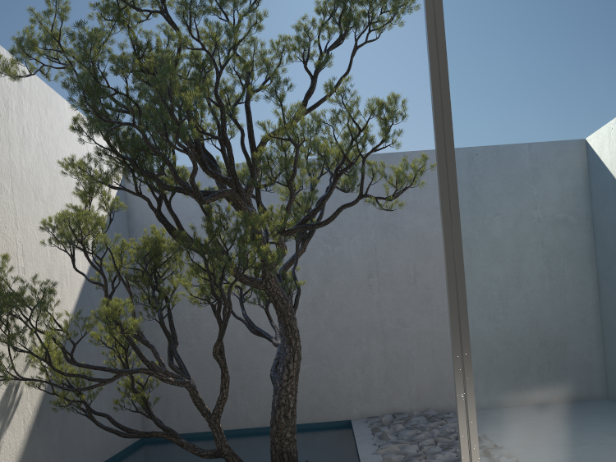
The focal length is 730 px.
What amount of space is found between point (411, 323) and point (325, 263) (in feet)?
3.60

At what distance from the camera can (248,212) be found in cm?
412

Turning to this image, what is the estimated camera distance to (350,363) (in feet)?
24.4

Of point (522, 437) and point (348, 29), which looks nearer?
point (522, 437)

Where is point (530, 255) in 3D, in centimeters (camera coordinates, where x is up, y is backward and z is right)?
(-6, -169, 52)

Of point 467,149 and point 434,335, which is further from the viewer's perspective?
point 434,335

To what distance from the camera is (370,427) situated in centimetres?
673

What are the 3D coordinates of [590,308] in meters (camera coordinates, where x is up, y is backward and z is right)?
(-0.18, -1.67, 0.67)

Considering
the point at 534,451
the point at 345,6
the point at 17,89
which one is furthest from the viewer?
the point at 17,89

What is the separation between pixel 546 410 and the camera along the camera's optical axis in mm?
1648

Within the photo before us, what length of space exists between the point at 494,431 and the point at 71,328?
183 inches

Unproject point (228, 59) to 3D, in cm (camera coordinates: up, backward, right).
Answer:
(91, -402, -42)

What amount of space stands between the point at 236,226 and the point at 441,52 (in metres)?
2.55

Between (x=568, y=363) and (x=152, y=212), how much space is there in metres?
6.45

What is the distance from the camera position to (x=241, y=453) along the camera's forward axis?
6.21 m

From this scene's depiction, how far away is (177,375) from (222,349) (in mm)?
415

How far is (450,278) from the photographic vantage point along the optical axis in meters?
1.68

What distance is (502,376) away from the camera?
1.66 m

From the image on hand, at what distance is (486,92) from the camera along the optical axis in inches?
68.7

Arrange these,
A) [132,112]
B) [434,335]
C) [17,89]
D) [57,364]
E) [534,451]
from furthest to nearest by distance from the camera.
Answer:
[434,335]
[17,89]
[57,364]
[132,112]
[534,451]

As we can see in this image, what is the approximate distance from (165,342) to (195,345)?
1.03ft

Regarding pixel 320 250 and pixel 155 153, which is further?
pixel 320 250

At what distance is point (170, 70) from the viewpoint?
3542 millimetres
